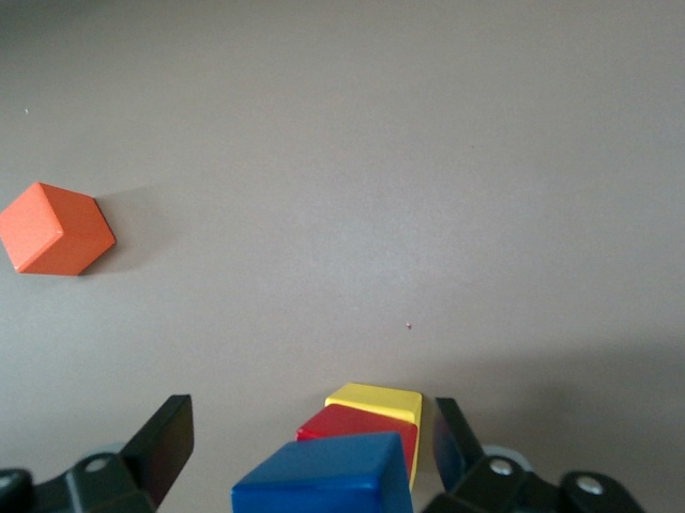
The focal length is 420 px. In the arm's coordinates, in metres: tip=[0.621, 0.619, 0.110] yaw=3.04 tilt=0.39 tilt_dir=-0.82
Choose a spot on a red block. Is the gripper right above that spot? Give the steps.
Red block: at (336, 421)
Going straight down, the gripper lands at: (378, 371)
Offset right in the image ≈ -0.002 m
Offset up in the image ≈ -0.012 m
Image right, in the arm's axes = (cos(yaw), sin(yaw)) = (cos(3.04), sin(3.04)) = (-0.995, 0.101)
Image up, in the arm's axes = (-sin(yaw), cos(yaw)) = (-0.101, -0.995)
Move = offset right × image right + offset up × image up = -0.002 × (-0.995, 0.101) + (-0.012) × (-0.101, -0.995) = (0.003, 0.012) m
New position = tip + move = (0.621, 0.619) + (0.003, 0.012) = (0.624, 0.631) m
Length of the move = √(0.003² + 0.012²) = 0.012 m
Lined up (within 0.02 m)? 0.012 < 0.02, so yes
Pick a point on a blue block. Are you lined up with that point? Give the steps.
Blue block: at (336, 475)
Going straight down, the gripper lands at: (378, 371)
Offset right in the image ≈ 0.019 m (measured parallel to the ground, though from here the point appears left of the landing spot)
Offset up in the image ≈ -0.011 m
Image right, in the arm's axes = (cos(yaw), sin(yaw)) = (cos(3.04), sin(3.04)) = (-0.995, 0.101)
Image up, in the arm's axes = (-sin(yaw), cos(yaw)) = (-0.101, -0.995)
Move = offset right × image right + offset up × image up = 0.019 × (-0.995, 0.101) + (-0.011) × (-0.101, -0.995) = (-0.018, 0.013) m
New position = tip + move = (0.621, 0.619) + (-0.018, 0.013) = (0.603, 0.632) m
Length of the move = √((-0.018)² + 0.013²) = 0.022 m
Lined up (within 0.02 m)? 0.022 ≥ 0.02, so no
